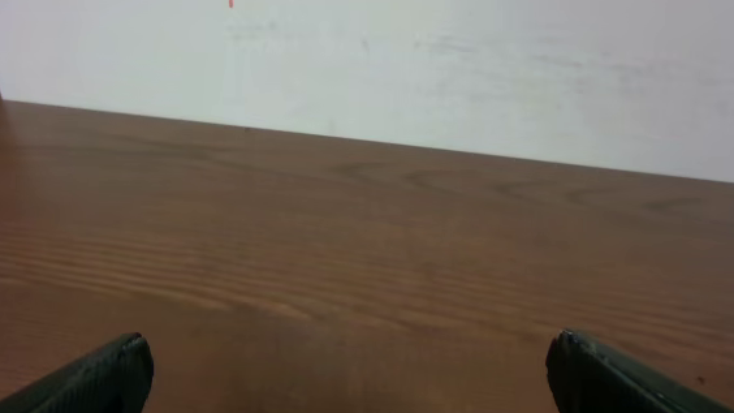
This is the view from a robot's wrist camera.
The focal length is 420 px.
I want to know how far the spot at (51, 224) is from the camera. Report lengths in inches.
14.9

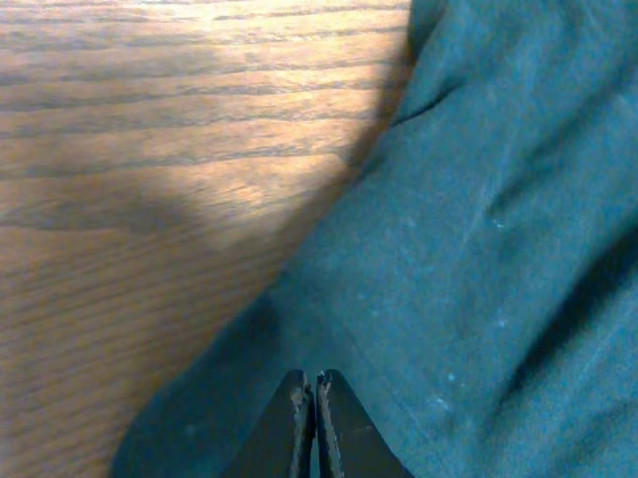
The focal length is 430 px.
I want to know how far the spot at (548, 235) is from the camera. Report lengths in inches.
7.2

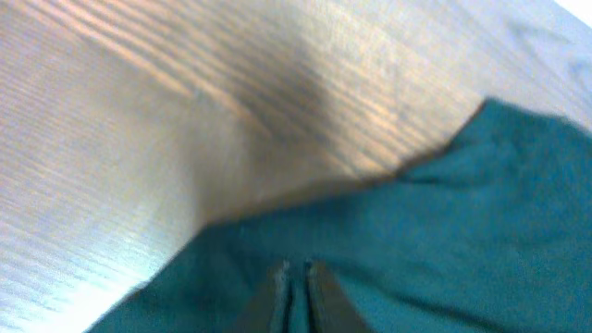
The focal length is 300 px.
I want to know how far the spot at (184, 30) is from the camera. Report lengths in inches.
8.6

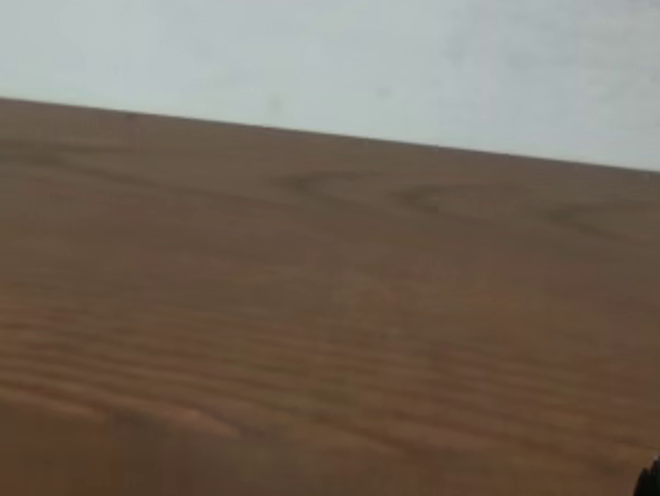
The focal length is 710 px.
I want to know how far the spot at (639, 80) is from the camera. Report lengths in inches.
22.8

